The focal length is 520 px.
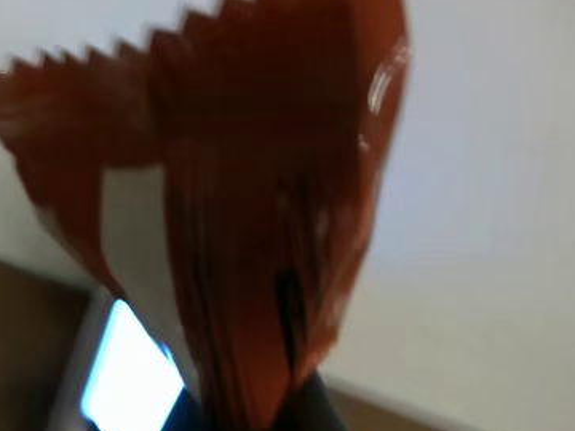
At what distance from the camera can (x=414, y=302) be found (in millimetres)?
434

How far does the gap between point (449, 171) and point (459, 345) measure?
189 mm

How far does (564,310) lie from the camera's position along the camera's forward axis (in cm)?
45.9

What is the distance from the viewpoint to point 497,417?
570 millimetres

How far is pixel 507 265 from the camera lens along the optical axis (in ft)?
1.380

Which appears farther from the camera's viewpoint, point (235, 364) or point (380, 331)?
point (380, 331)

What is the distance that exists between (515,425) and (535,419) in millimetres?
22

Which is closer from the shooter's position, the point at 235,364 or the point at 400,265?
the point at 235,364

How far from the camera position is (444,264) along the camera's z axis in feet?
1.349

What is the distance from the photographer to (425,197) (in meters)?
0.373

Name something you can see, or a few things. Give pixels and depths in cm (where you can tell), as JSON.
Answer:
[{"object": "orange-red sachet", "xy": [238, 190]}, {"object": "white scanner", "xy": [125, 387], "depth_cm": 29.2}]

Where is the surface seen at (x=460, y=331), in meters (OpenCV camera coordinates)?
(0.149, 0.100, 0.462)

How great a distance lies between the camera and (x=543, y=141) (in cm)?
36.2

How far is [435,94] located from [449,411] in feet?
1.210

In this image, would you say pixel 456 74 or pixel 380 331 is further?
pixel 380 331

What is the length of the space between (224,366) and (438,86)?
0.292 m

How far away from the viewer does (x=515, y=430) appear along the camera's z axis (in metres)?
0.589

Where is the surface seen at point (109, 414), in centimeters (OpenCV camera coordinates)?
(-9.8, 10.9, 27.9)
